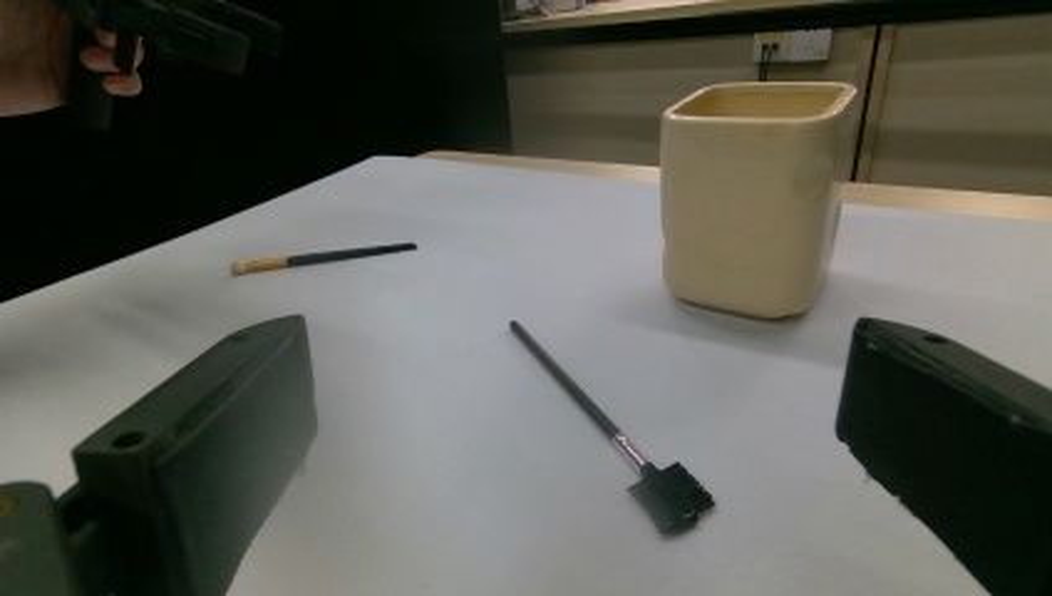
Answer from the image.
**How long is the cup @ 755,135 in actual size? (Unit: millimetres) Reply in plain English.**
The longest measurement of the cup @ 755,135 is around 134 mm.

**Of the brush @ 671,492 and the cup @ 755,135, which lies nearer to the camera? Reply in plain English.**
Out of the brush @ 671,492 and the cup @ 755,135, closest to the camera is the brush.

